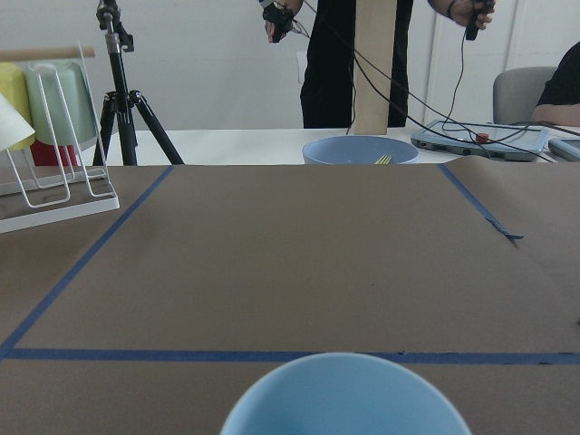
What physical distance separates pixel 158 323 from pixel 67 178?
35.3 centimetres

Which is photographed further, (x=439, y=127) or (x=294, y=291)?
(x=439, y=127)

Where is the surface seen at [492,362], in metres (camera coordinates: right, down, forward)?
(0.127, 0.090, 0.265)

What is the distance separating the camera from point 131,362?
0.889 ft

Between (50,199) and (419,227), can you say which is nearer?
(419,227)

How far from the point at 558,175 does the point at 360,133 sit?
673 millimetres

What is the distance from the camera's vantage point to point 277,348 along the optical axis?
0.919 feet

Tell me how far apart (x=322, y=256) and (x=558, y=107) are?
1199 mm

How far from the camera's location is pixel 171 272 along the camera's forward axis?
0.367 m

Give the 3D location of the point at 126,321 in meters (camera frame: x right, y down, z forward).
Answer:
(-0.120, 0.074, 0.308)

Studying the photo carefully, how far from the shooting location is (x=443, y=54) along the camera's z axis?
2.319 meters

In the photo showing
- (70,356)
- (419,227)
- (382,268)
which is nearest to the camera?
(70,356)

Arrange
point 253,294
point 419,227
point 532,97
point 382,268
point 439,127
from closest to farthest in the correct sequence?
1. point 253,294
2. point 382,268
3. point 419,227
4. point 439,127
5. point 532,97

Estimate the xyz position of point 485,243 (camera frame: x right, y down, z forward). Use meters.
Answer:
(0.186, 0.022, 0.404)

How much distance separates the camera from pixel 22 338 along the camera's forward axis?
29.3cm

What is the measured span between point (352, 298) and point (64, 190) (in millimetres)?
408

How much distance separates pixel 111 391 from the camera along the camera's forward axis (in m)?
0.249

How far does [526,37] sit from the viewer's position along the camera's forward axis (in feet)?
7.436

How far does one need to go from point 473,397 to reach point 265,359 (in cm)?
12.5

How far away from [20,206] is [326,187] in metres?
0.371

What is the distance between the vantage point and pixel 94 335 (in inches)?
11.58

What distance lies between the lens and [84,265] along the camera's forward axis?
378mm
